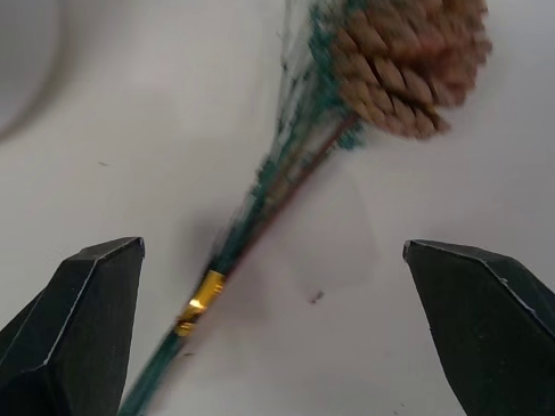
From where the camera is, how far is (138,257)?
0.325 feet

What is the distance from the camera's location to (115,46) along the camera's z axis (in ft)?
0.453

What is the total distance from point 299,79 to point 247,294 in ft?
0.216

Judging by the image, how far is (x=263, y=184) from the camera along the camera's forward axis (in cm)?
13.4

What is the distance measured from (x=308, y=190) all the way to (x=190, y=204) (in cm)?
3.5

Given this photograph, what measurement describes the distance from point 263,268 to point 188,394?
41mm

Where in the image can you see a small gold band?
(198,302)

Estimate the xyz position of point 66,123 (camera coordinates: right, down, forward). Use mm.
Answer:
(-65, -26, 134)

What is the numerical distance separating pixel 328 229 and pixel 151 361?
0.210 feet

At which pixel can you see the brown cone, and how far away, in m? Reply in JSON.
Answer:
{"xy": [410, 50], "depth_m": 0.120}

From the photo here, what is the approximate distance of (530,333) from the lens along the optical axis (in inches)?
2.72

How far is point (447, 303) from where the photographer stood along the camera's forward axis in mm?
91

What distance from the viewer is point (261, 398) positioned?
0.125 metres

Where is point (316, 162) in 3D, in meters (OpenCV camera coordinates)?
(0.011, -0.013, 0.135)

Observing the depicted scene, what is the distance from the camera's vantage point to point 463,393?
8.5cm

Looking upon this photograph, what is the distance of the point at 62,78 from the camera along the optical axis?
13.6 cm
